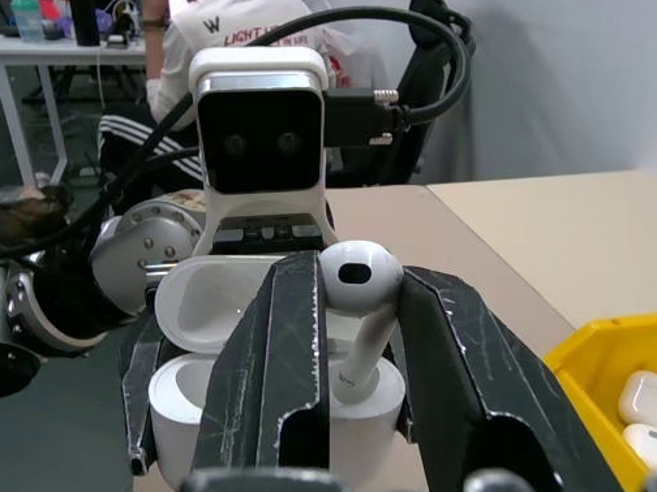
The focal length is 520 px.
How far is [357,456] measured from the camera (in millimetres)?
117

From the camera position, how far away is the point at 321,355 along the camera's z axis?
6.5cm

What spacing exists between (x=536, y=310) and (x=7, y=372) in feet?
1.425

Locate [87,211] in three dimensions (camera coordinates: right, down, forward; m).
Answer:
(-0.119, -0.017, 0.253)

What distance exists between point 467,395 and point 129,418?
0.288 ft

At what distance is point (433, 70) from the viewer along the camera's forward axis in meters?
1.123

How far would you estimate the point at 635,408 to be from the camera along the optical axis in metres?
0.357

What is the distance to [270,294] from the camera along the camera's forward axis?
0.256 feet

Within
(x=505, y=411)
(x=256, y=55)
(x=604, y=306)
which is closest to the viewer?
(x=505, y=411)

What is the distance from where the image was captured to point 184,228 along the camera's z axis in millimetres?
257

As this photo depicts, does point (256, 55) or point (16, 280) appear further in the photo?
point (16, 280)

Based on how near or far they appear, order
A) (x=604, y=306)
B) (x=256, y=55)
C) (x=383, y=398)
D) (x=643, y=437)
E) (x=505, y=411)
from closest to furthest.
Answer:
(x=505, y=411), (x=383, y=398), (x=256, y=55), (x=643, y=437), (x=604, y=306)

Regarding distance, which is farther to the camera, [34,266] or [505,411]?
[34,266]

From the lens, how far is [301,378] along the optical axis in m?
0.062

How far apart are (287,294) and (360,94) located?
4.41 inches

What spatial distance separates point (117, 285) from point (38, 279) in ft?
0.150

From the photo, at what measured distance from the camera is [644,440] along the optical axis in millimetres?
333

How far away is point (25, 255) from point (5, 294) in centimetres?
3.3

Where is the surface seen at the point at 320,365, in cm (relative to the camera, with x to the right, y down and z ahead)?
(-0.1, 1.5, 6.4)

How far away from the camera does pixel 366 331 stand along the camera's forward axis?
0.345ft

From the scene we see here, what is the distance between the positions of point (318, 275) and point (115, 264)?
0.672 feet

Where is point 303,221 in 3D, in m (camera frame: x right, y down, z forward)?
(-0.009, -0.009, 0.188)

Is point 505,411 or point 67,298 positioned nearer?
point 505,411
